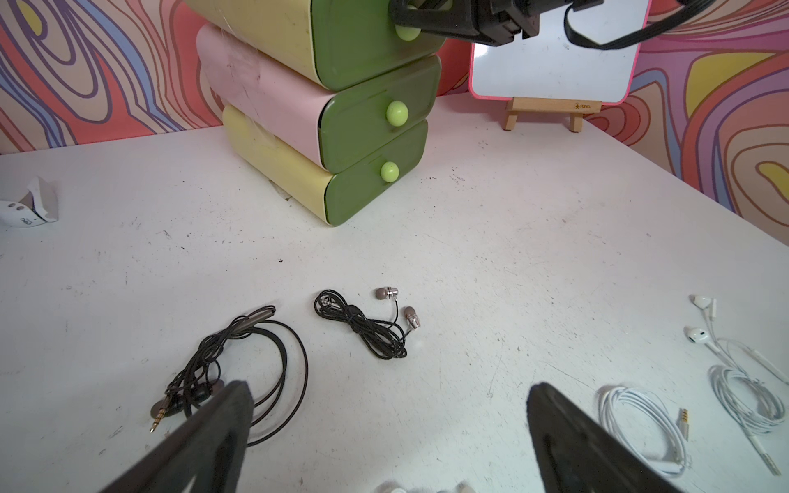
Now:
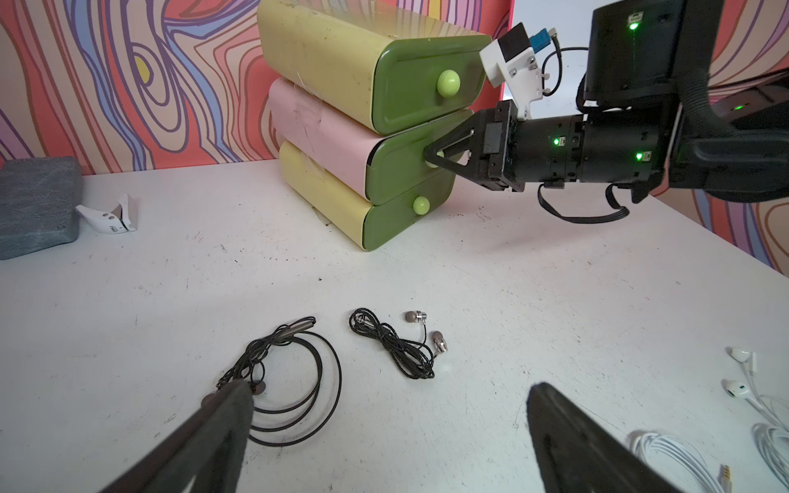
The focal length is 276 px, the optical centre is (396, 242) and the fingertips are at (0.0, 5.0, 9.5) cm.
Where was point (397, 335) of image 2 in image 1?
[365, 316]
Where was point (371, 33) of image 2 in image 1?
out of view
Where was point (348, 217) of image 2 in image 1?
[307, 190]
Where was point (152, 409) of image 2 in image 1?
[94, 424]
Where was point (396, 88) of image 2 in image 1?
[340, 29]
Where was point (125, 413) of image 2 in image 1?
[63, 432]
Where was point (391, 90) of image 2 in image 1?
[335, 31]
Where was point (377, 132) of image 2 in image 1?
[325, 87]
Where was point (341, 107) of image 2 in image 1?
[280, 58]
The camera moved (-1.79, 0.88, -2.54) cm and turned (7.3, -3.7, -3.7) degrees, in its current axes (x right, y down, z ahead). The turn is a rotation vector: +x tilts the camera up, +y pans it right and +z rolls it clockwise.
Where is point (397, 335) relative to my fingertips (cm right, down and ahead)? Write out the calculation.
Match in image 1: (365, 316)
Lens distortion: small
Without the rotation = (365, 316) rotated by (-7.3, 3.7, 3.7) degrees = (376, 353)
Shift in x = 376 - 397 = -21 px
Pixels from centre = 376 - 396 = -20 px
Depth = (focal length * move right - pixels from centre * move ahead) / shift = (276 * (-1.79) - (-20) * (-2.54)) / (-21) = (-494.04 - 50.8) / (-21) = -544.84 / (-21) = 25.9 cm
Right of the camera ≈ 0.1 cm
Down from the camera ≈ 8.3 cm
From the fingertips = (right, down, depth) - fingertips = (0.1, 8.3, 25.9) - (0.0, 5.0, 9.5) = (0.1, 3.3, 16.4) cm
Between the fingers? no
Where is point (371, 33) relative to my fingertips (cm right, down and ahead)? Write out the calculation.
Match in image 1: out of view, so can't triangulate
Depth by eye ≈ 23.2 cm
Right of the camera ≈ -2.1 cm
Down from the camera ≈ -16.4 cm
From the fingertips = (right, down, depth) - fingertips = (-2.1, -16.4, 23.2) - (0.0, 5.0, 9.5) = (-2.1, -21.4, 13.7) cm
Between the fingers? no
